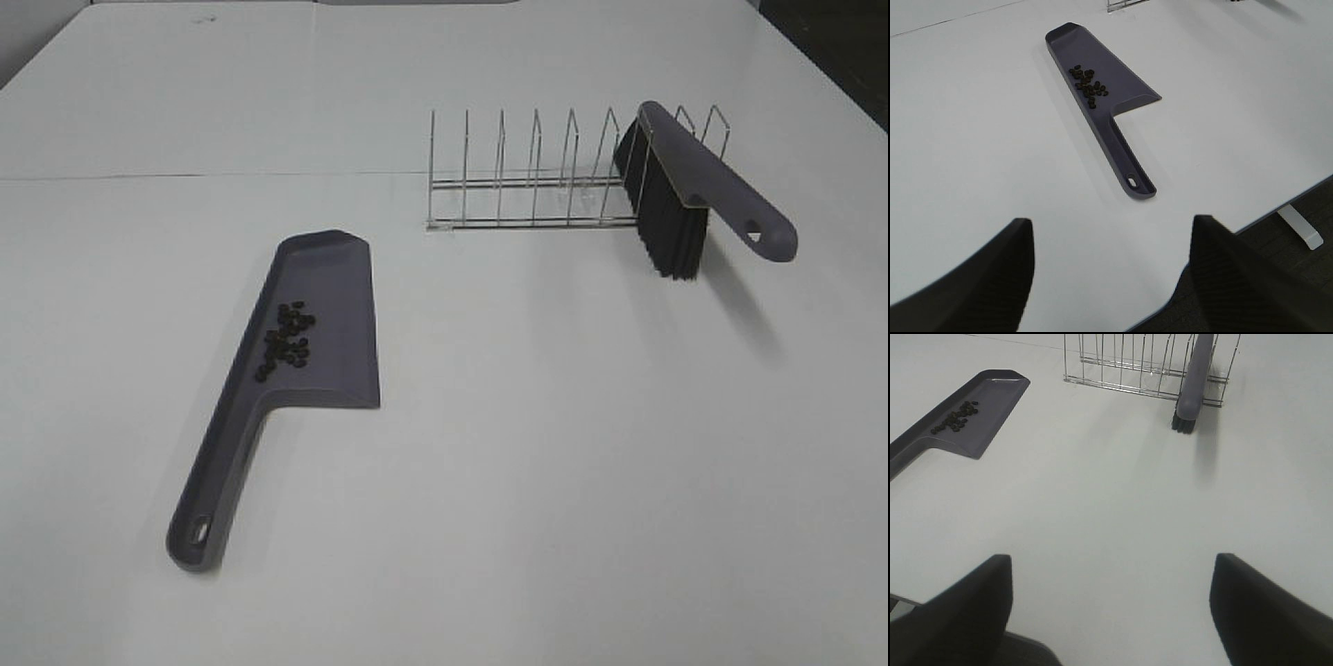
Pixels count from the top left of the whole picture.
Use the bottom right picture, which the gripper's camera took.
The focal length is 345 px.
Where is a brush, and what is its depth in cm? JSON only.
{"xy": [1195, 379], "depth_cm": 47.0}
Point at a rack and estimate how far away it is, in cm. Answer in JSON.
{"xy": [1132, 365], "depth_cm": 70.1}
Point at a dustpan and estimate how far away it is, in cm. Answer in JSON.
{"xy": [967, 413], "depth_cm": 57.8}
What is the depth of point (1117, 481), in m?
0.488
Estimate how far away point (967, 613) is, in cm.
8.5
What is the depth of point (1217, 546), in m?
0.420
